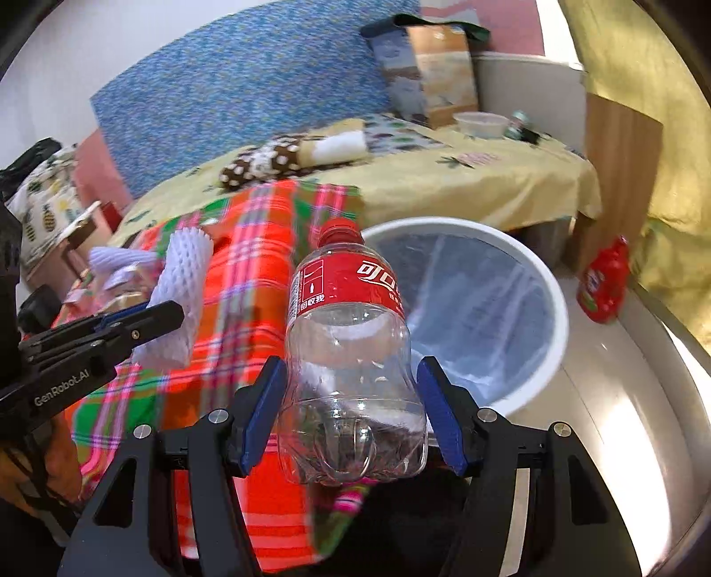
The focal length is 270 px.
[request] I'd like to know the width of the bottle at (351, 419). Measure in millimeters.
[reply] It measures about 52 mm.
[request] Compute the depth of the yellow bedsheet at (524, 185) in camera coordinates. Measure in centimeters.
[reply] Maybe 56.7 cm.
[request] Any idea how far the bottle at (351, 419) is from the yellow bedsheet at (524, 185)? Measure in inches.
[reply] The distance is about 29.3 in.
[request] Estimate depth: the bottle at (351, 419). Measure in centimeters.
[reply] The bottle at (351, 419) sits about 8.8 cm away.
